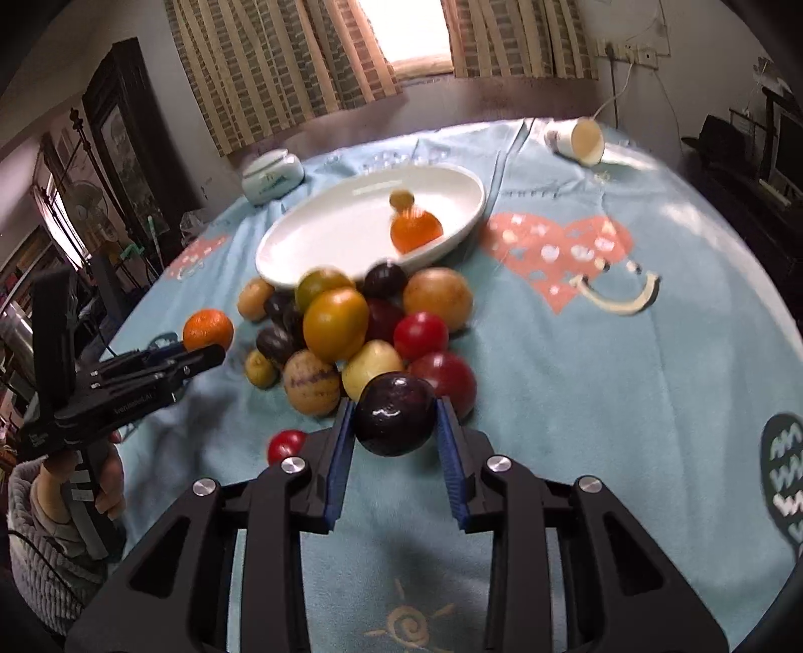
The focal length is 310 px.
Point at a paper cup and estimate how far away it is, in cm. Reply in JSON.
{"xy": [578, 139], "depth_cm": 31.8}
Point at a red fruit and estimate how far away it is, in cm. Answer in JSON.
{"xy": [447, 372], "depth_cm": 15.3}
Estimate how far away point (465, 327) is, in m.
0.21
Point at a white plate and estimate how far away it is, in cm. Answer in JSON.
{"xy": [341, 227], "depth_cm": 35.6}
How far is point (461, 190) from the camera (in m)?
0.32
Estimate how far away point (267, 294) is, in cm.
27.3
